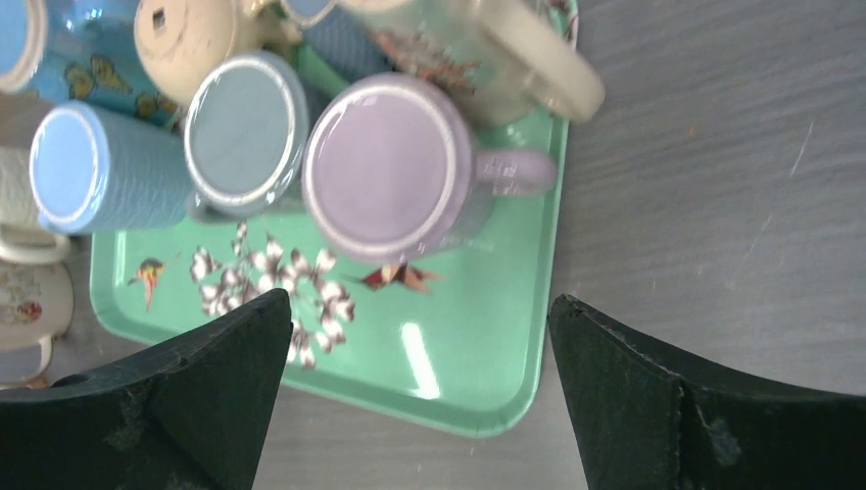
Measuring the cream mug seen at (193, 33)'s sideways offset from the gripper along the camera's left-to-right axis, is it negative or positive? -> negative
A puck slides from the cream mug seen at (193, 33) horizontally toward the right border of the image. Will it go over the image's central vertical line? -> yes
